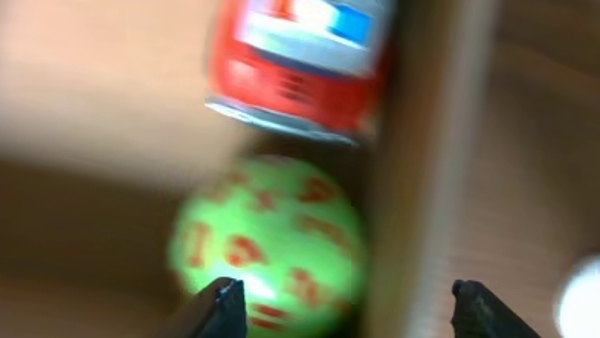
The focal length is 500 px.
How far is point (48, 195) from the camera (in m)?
0.20
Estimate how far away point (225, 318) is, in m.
0.09
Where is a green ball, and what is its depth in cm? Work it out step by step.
Location: (267, 225)
Edges: (210, 186), (341, 317)
Size in pixels = sqrt((341 - 210)^2 + (317 - 186)^2) = 185 px
Physical size ≈ 6.4 cm
Distance from the camera = focal length * physical size / size in pixels = 500 * 6.4 / 185 = 17.3 cm
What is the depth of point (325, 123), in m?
0.17
